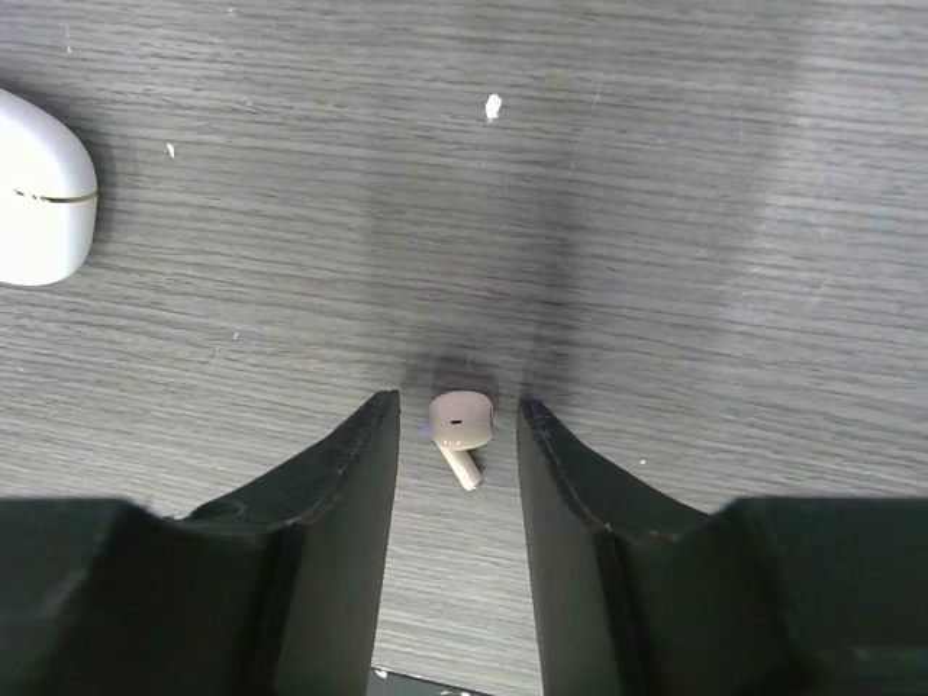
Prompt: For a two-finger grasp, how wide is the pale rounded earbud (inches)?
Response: 0.5

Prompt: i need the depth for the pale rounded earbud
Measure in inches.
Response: 5.8

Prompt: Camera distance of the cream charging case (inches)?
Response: 5.0

